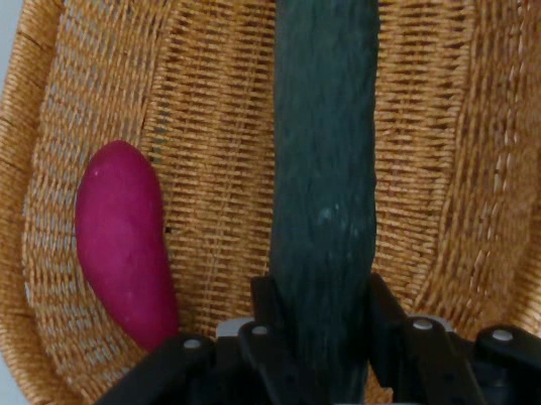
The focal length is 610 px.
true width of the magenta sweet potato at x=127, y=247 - 4.5 centimeters
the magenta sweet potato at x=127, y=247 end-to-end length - 10.8 centimeters
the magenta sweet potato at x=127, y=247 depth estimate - 31.3 centimeters
